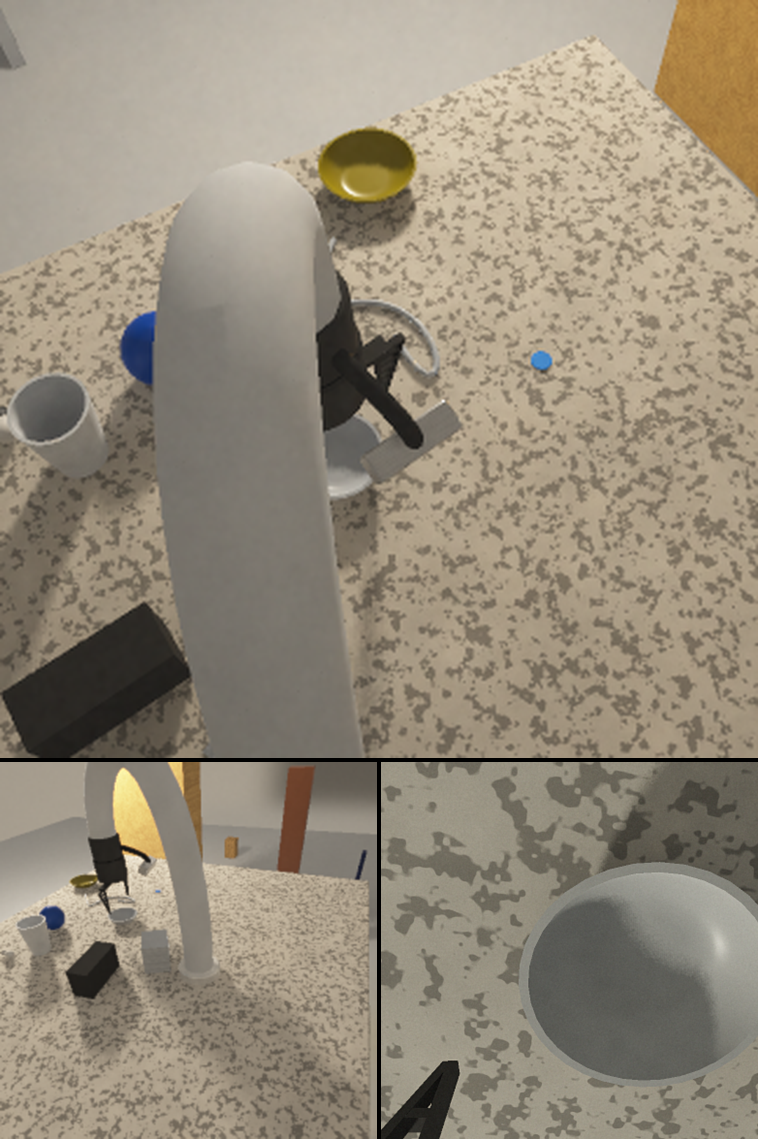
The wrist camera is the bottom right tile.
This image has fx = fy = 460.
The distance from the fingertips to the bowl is 5.1 centimeters.
